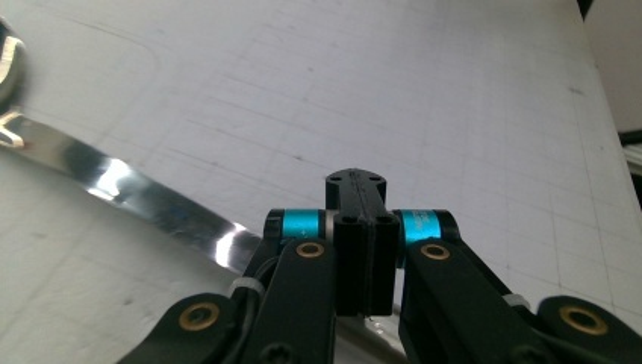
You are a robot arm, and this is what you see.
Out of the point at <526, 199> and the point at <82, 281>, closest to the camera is the point at <82, 281>.
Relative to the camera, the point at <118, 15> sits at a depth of 21.4cm.
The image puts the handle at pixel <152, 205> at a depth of 12.8cm.
